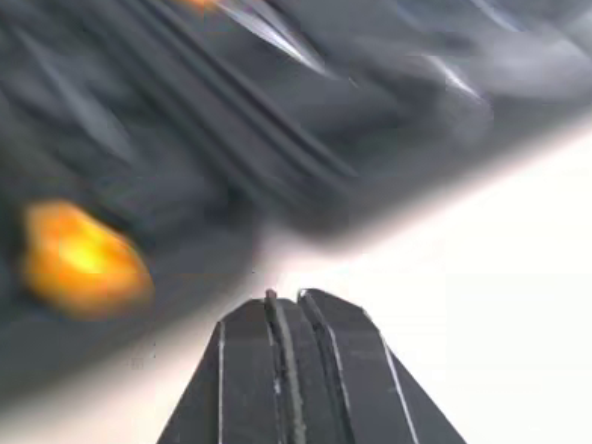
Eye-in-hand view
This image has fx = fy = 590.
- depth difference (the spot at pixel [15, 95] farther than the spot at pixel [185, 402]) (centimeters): 10.4
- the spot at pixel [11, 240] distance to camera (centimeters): 13.1
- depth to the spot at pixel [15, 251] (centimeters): 13.0
